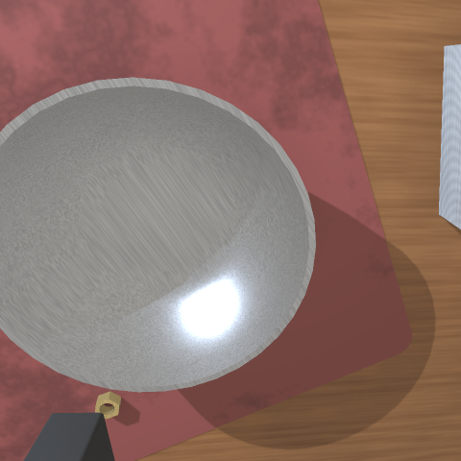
[INFO] the bowl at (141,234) lateral offset from jaws: Left: 8.0 cm
[INFO] the nut side-to-side offset from the gripper axis: Left: 10.9 cm
[INFO] point (97,302) left-right relation to gripper: Left
